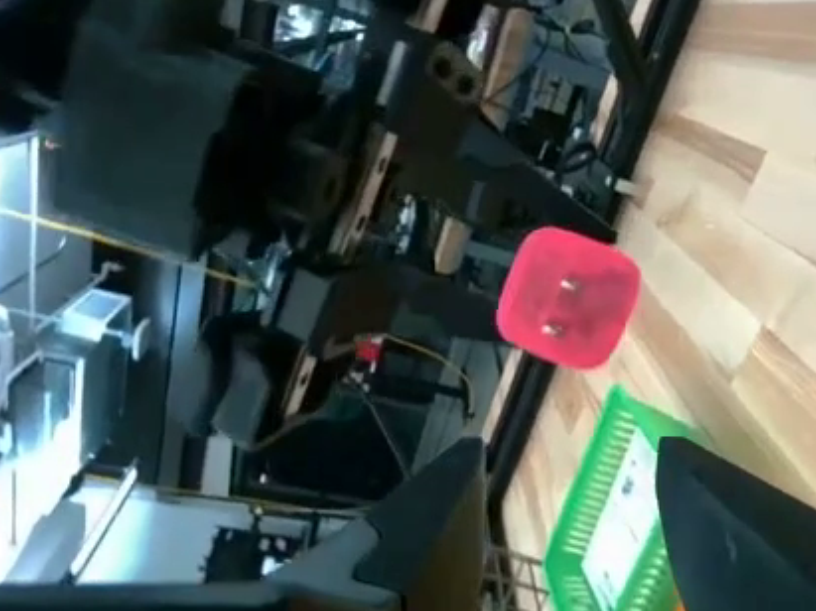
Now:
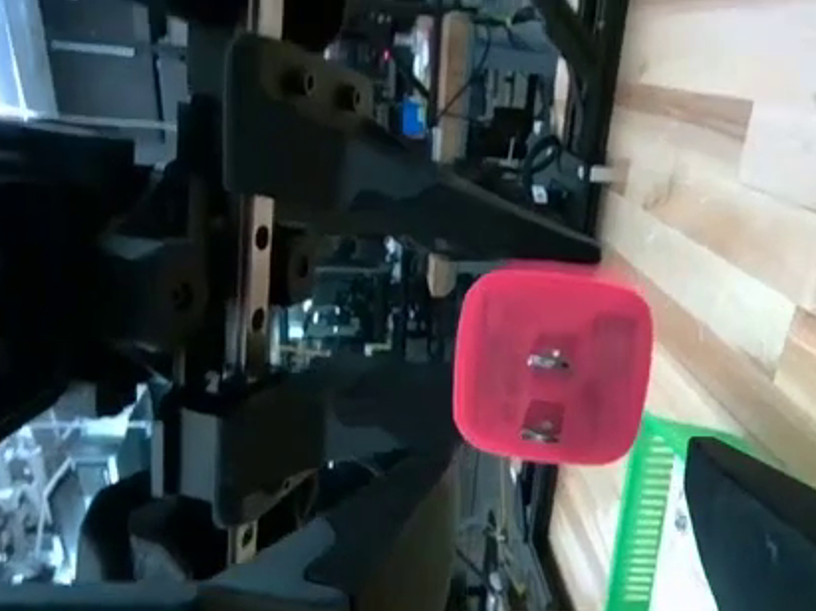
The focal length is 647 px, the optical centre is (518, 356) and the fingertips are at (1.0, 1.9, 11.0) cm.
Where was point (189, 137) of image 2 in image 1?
[360, 83]
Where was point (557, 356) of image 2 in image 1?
[576, 286]
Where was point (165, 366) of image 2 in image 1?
[295, 235]
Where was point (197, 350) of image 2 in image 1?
[320, 230]
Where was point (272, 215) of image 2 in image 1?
[392, 152]
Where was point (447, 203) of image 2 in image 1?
[523, 177]
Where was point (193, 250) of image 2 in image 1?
[341, 161]
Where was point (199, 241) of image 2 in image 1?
[346, 155]
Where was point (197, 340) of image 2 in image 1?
[324, 223]
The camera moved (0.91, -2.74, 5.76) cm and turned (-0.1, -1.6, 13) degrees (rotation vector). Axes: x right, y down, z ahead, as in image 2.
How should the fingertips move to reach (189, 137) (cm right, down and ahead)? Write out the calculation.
Match in image 1: (360, 83)
Lens distortion: small
With the camera's turn undone = (360, 83) rotated by (0.1, 1.6, -13) degrees = (322, 124)
Parallax in x = 322 - 189 = 133 px
Pixels from centre = 322 - 518 = -196 px
Depth = (focal length * move right - pixels from centre * move ahead) / parallax = (647 * 0.91 - (-196) * 5.76) / 133 = (588.77 - (-1128.96)) / 133 = 1717.73 / 133 = 12.9 cm
Right of the camera = (x - centre x) * depth / focal length = (189 - 518) * 12.9 / 647 = -6.6 cm
Down from the camera = (y - centre y) * depth / focal length = (137 - 356) * 12.9 / 647 = -4.4 cm
Offset = (right, down, depth) - fingertips = (-6.6, -4.4, 12.9) - (1.0, 1.9, 11.0) = (-7.6, -6.3, 1.9) cm
Between the fingers? no
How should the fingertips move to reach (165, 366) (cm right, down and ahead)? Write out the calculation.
Match in image 1: (295, 235)
Lens distortion: small
With the camera's turn undone = (295, 235) rotated by (0.1, 1.6, -13) degrees = (293, 286)
Parallax in x = 293 - 165 = 128 px
Pixels from centre = 293 - 518 = -225 px
Depth = (focal length * move right - pixels from centre * move ahead) / parallax = (647 * 0.91 - (-225) * 5.76) / 128 = (588.77 - (-1296)) / 128 = 1884.77 / 128 = 14.7 cm
Right of the camera = (x - centre x) * depth / focal length = (165 - 518) * 14.7 / 647 = -8.0 cm
Down from the camera = (y - centre y) * depth / focal length = (366 - 356) * 14.7 / 647 = 0.2 cm
Offset = (right, down, depth) - fingertips = (-8.0, 0.2, 14.7) - (1.0, 1.9, 11.0) = (-9.0, -1.7, 3.7) cm
Between the fingers? no
